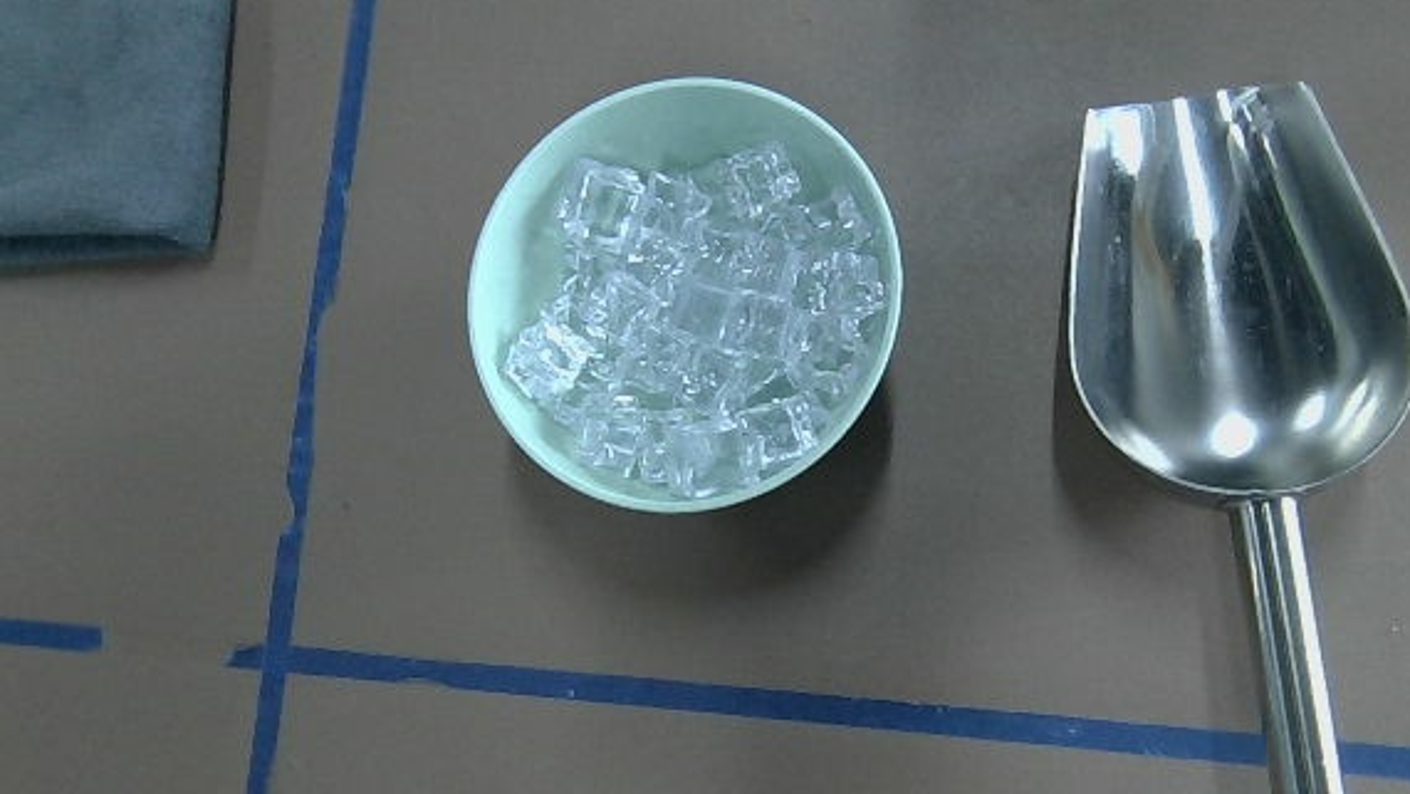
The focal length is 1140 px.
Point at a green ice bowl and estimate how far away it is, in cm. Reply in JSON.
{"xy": [674, 122], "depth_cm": 36.6}
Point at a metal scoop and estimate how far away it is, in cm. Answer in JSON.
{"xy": [1240, 317], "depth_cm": 35.2}
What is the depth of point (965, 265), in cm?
39.1
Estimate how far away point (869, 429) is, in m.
0.391
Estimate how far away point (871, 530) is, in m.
0.387
